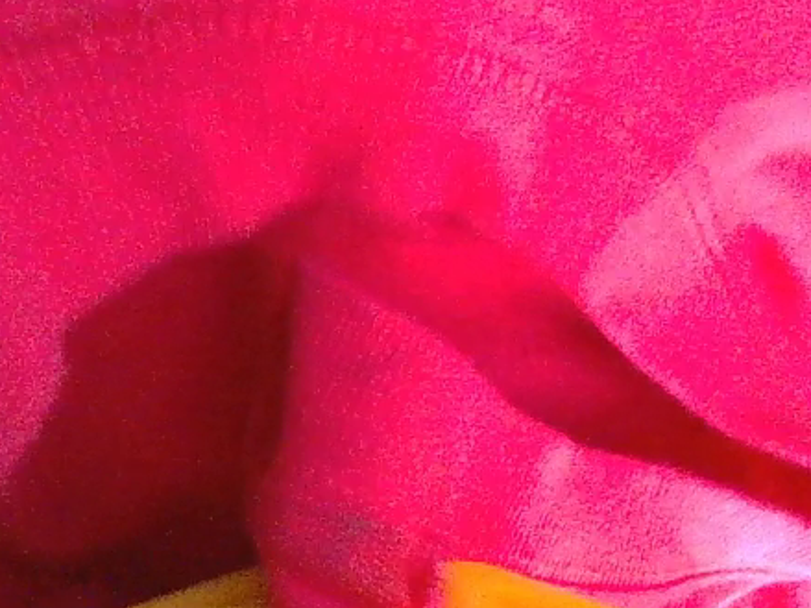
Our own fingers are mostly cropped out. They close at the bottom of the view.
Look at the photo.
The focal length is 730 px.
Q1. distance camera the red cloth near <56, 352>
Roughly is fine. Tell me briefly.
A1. About 3 inches from the camera.

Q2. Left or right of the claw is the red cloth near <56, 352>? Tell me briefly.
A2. My answer: left.

